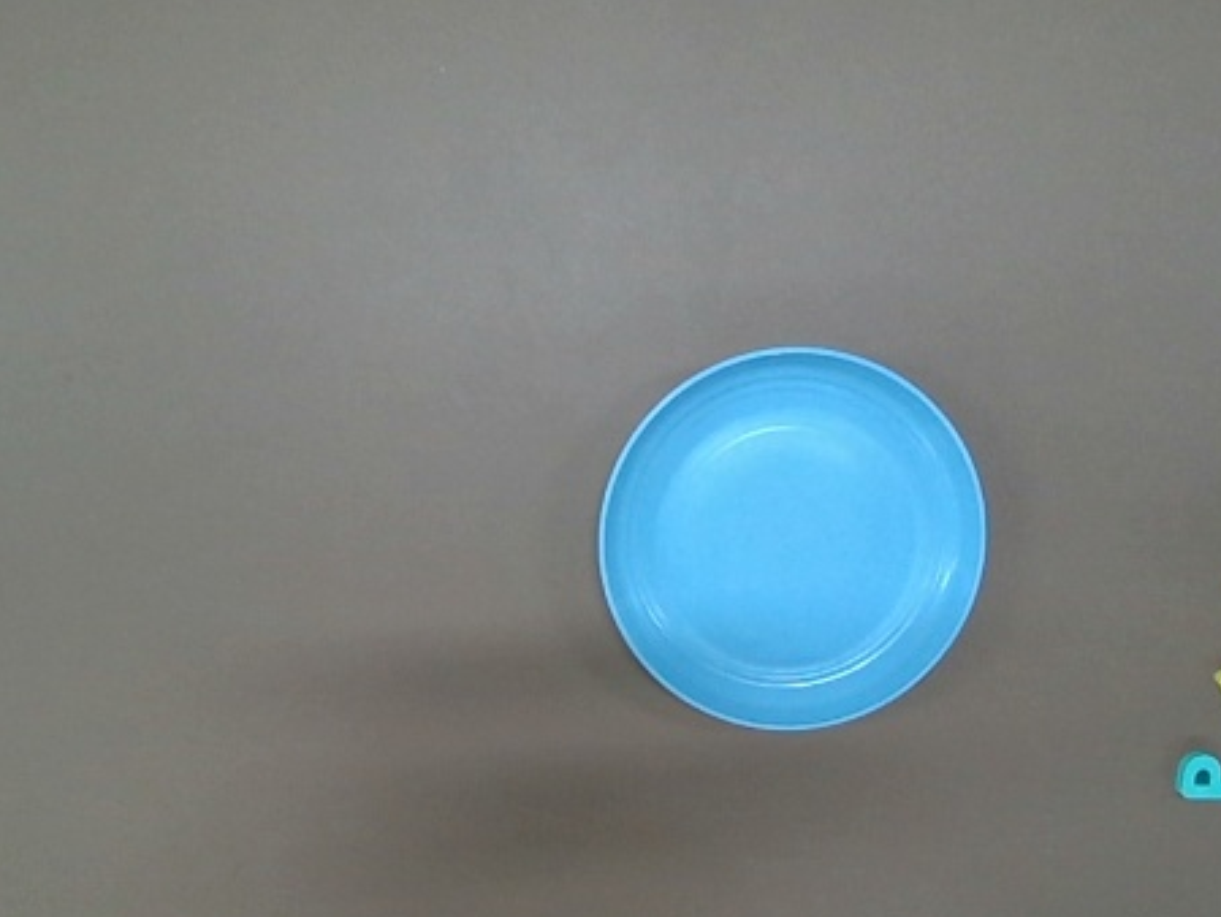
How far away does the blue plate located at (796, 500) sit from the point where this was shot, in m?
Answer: 0.550 meters
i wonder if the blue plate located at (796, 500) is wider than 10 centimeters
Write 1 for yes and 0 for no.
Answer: 1
